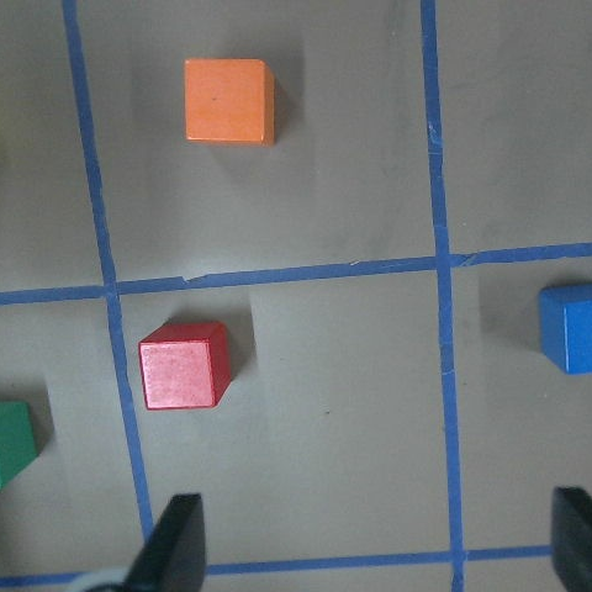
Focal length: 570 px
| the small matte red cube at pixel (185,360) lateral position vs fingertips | Left by 11 cm |
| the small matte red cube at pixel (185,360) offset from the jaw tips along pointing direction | 22 cm |
